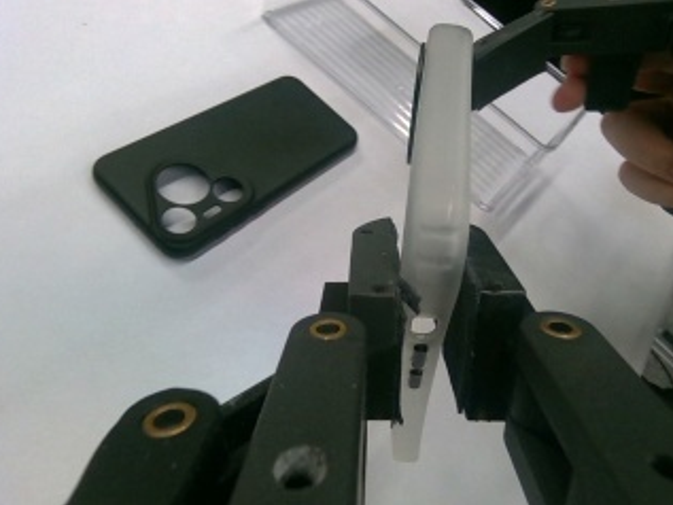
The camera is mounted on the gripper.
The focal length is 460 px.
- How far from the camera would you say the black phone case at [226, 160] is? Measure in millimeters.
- Estimated at 292 millimeters.
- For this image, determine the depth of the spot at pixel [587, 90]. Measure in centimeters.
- About 19.0 centimeters from the camera.
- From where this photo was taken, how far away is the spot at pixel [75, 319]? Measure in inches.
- Roughly 9.0 inches from the viewpoint.
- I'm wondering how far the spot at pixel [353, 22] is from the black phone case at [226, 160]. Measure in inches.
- It's about 8.5 inches.
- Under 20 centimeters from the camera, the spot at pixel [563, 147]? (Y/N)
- N
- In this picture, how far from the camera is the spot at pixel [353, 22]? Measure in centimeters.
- I'd estimate 41.9 centimeters.
